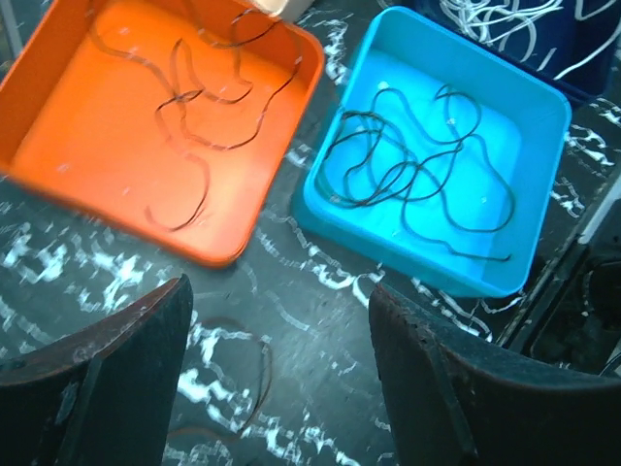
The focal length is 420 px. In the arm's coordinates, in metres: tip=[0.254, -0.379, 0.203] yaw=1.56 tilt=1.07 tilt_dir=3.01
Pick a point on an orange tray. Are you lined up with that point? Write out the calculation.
Orange tray: at (72, 136)
Going straight down, the gripper lands at: (230, 300)
Offset right in the image ~ -0.124 m
Offset up in the image ~ 0.124 m
Image right, in the arm's axes = (cos(yaw), sin(yaw)) = (cos(1.56), sin(1.56)) = (0.011, 1.000)
Image up, in the arm's axes = (-sin(yaw), cos(yaw)) = (-1.000, 0.011)
Move = offset right * image right + offset up * image up = -0.124 * (0.011, 1.000) + 0.124 * (-1.000, 0.011) = (-0.125, -0.123) m
Target = tip + move = (0.254, -0.379) + (-0.125, -0.123) = (0.129, -0.502) m
Length of the move = sqrt((-0.125)**2 + (-0.123)**2) = 0.175 m
Lined up (within 0.02 m)? 0.175 >= 0.02, so no
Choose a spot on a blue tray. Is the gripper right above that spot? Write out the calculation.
Blue tray: at (526, 111)
Going straight down, the gripper lands at: (230, 300)
Offset right in the image ~ 0.262 m
Offset up in the image ~ 0.171 m
Image right, in the arm's axes = (cos(yaw), sin(yaw)) = (cos(1.56), sin(1.56)) = (0.011, 1.000)
Image up, in the arm's axes = (-sin(yaw), cos(yaw)) = (-1.000, 0.011)
Move = offset right * image right + offset up * image up = 0.262 * (0.011, 1.000) + 0.171 * (-1.000, 0.011) = (-0.168, 0.264) m
Target = tip + move = (0.254, -0.379) + (-0.168, 0.264) = (0.086, -0.115) m
Length of the move = sqrt((-0.168)**2 + 0.264**2) = 0.313 m
Lined up (within 0.02 m)? 0.313 >= 0.02, so no
